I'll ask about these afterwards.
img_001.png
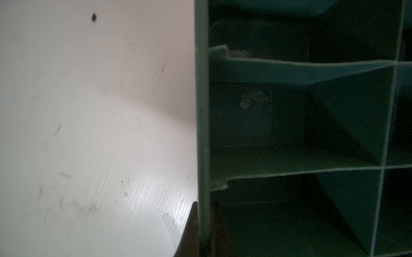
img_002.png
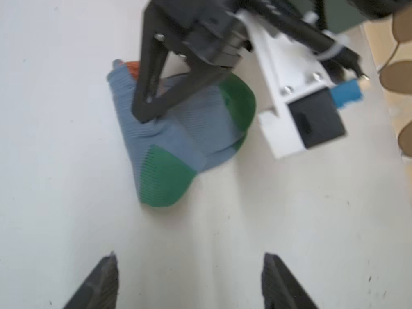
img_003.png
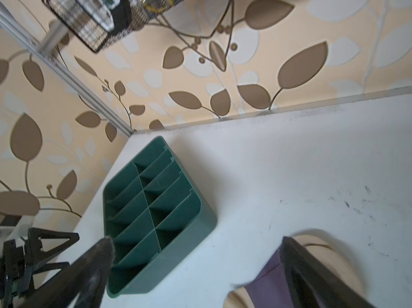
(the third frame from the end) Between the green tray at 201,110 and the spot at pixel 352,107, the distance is 13.2 cm.
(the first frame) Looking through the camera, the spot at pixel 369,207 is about 10.3 cm away.
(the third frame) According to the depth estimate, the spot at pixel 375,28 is 30.4 cm from the camera.
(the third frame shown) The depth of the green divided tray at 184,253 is 35.1 cm.
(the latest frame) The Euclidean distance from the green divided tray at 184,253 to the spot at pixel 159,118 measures 50.1 cm.
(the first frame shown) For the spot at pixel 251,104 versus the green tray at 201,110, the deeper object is the spot at pixel 251,104.
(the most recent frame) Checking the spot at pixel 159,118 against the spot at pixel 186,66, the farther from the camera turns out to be the spot at pixel 159,118.
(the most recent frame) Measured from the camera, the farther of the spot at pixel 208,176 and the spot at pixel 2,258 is the spot at pixel 208,176.
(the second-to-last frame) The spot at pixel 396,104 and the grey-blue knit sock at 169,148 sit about 56.7 cm from each other.
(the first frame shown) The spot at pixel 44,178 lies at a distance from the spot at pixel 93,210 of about 6.0 cm.
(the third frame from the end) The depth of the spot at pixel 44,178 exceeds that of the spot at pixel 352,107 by 4.0 cm.
